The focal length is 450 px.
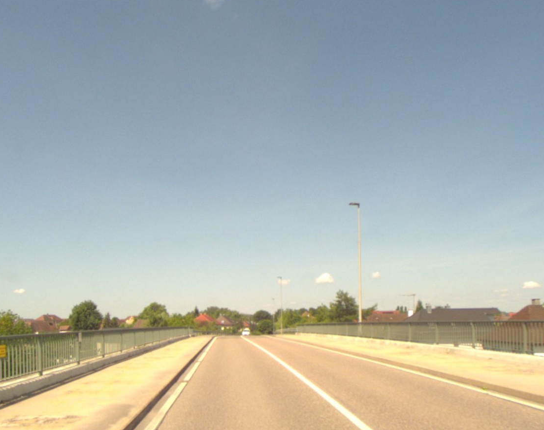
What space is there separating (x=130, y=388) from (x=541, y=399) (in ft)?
26.4

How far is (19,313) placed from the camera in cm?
6574

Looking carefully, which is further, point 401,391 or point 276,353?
point 276,353

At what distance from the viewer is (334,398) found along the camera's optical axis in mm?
8631

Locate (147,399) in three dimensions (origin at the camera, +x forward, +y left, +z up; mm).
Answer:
(7980, 2406, -3494)

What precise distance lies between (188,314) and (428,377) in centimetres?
6069

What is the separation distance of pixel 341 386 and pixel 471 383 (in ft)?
9.00

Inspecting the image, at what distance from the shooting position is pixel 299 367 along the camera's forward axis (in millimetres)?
14430

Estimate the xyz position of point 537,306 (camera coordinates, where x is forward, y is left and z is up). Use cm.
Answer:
(5046, -2875, -1005)

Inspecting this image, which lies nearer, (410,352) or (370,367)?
(370,367)

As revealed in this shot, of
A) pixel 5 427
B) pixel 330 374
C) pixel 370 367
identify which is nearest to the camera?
pixel 5 427

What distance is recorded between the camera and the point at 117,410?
7049mm

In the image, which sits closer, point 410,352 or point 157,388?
point 157,388

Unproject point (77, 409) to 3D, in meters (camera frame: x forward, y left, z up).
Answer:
(7.11, 3.43, -3.34)

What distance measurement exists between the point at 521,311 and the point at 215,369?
47.5 m

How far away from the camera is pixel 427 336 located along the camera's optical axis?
692 inches

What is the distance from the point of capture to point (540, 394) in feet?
26.3

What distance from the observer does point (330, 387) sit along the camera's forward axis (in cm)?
1002

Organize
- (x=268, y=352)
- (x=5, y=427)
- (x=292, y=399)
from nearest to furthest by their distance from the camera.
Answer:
(x=5, y=427)
(x=292, y=399)
(x=268, y=352)

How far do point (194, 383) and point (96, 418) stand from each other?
4789mm

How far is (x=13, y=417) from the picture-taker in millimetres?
6244

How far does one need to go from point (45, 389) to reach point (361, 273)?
860 inches

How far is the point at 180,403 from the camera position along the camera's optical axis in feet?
27.5
